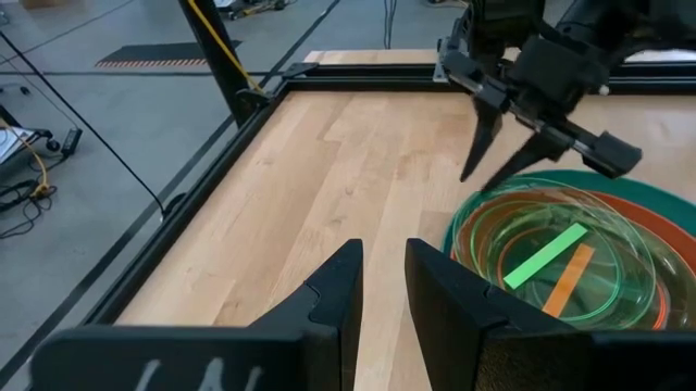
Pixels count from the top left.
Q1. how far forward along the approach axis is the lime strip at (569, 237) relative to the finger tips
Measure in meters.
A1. 0.200 meters or so.

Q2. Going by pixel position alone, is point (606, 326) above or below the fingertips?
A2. In the image, point (606, 326) is below the fingertips.

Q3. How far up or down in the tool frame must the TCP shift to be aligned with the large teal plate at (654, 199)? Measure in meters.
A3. Shift 0.060 meters down.

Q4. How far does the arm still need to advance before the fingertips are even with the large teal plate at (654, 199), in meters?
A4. Around 0.222 meters forward.

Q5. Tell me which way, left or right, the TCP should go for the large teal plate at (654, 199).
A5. My answer: right.

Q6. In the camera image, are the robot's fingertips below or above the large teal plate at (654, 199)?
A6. The robot's fingertips appear below the large teal plate at (654, 199) in the camera image.

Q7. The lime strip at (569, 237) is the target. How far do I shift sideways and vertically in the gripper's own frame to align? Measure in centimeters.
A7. Shift 19.4 centimeters right and 9.0 centimeters down.

